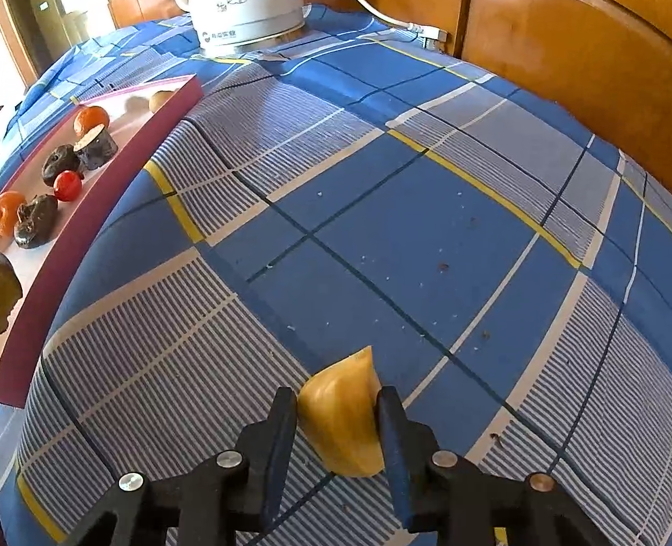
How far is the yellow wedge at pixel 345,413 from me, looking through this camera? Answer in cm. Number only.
10.4
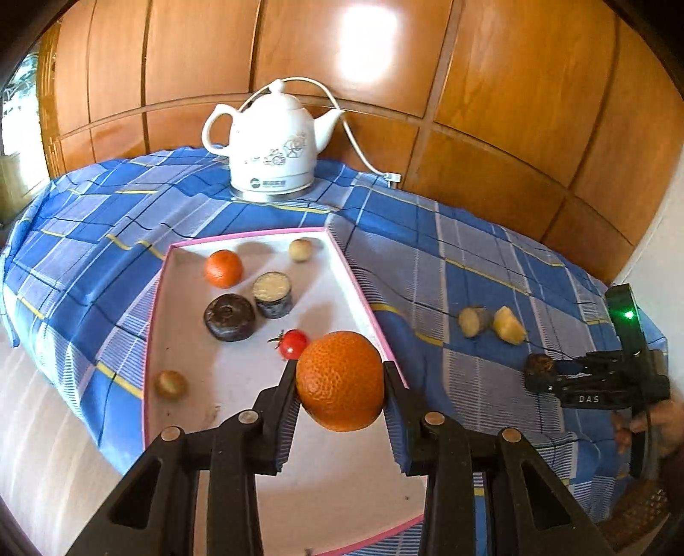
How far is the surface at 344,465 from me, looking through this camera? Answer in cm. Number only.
16.0
